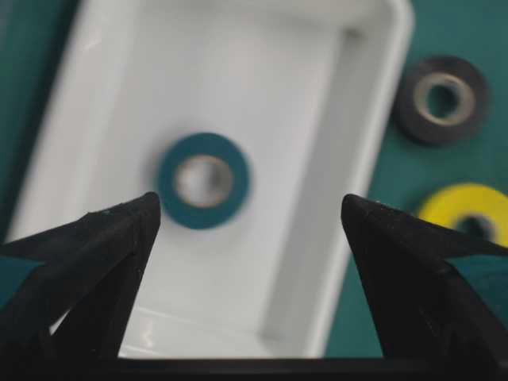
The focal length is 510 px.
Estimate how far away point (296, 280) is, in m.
0.376
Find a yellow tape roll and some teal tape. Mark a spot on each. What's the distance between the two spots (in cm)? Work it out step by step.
Yellow tape roll: at (456, 202), depth: about 36.3 cm
Teal tape: at (205, 143), depth: about 36.6 cm
Gap in the image plane: about 18.6 cm
Depth gap = 36.6 - 36.3 = 0.3 cm
Straight-line distance = sqrt(gap in the image plane^2 + depth gap^2) = sqrt(18.6^2 + 0.3^2) = 18.6 cm
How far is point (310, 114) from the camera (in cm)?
39.0
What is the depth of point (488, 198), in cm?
36.2
